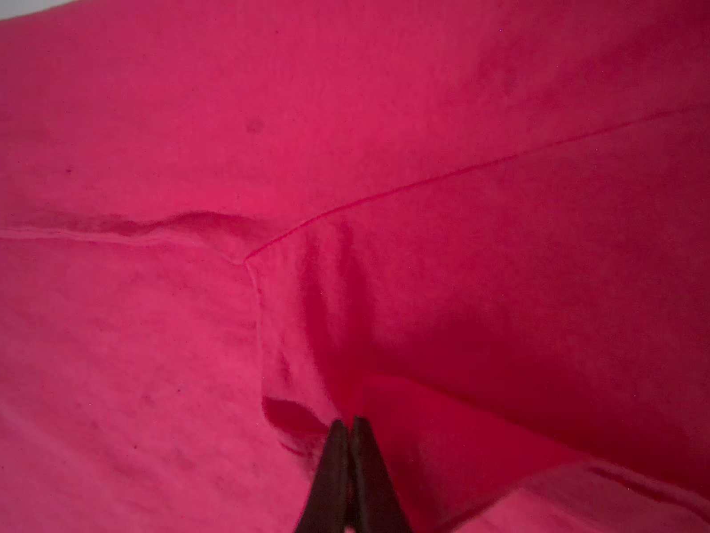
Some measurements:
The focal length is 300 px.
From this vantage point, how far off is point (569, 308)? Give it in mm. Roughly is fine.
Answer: 101 millimetres
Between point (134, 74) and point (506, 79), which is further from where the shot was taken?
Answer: point (134, 74)
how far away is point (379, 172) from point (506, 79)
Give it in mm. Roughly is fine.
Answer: 52 millimetres
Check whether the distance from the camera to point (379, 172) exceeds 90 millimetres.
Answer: yes
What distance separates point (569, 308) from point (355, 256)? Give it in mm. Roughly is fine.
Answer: 76 millimetres
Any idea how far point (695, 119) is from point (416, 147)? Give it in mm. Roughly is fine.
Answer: 81 millimetres
